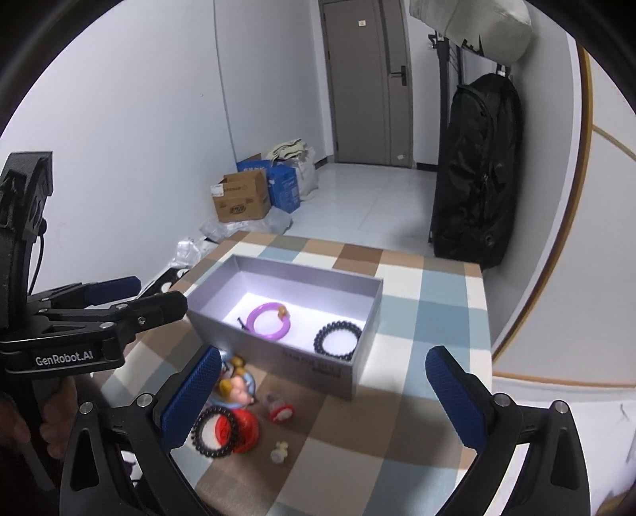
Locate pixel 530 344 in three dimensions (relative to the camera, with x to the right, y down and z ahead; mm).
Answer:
(426, 141, 359)

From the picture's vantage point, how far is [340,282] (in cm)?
24.3

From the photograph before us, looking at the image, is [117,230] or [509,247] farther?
[117,230]

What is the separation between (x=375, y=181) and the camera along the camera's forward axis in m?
1.90

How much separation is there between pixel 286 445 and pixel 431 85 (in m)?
2.57

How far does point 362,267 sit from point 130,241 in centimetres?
100.2

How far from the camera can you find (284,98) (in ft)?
5.01

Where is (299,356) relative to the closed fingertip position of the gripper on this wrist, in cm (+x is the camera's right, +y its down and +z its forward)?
(-2.0, 2.2, 4.3)

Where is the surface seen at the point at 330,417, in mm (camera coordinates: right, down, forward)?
(5, 118, 181)

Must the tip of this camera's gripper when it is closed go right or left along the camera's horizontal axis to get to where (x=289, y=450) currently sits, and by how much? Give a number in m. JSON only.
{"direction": "left", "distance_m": 0.029}

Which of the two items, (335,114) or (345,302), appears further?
(335,114)

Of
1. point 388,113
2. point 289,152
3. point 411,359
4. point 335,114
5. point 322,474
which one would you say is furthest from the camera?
point 335,114

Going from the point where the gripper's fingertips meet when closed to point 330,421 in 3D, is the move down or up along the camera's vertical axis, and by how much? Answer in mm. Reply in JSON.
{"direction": "down", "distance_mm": 84}

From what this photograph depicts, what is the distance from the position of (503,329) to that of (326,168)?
2294 millimetres

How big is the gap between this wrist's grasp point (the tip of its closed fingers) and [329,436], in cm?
10.1

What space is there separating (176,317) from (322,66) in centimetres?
269.6

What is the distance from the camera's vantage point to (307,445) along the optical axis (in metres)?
0.16

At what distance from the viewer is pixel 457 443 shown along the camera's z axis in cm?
14.2

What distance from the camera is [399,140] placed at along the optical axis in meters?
2.08

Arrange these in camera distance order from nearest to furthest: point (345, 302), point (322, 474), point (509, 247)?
point (322, 474) < point (345, 302) < point (509, 247)

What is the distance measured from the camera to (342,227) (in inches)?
51.79

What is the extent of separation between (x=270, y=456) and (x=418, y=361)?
0.16 m

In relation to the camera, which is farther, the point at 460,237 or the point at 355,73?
the point at 355,73

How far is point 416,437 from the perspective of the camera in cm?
15.6

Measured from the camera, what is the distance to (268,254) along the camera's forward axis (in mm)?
391

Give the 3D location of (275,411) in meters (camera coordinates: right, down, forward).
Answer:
(-0.039, 0.107, 0.171)

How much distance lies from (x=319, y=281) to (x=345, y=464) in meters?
0.18
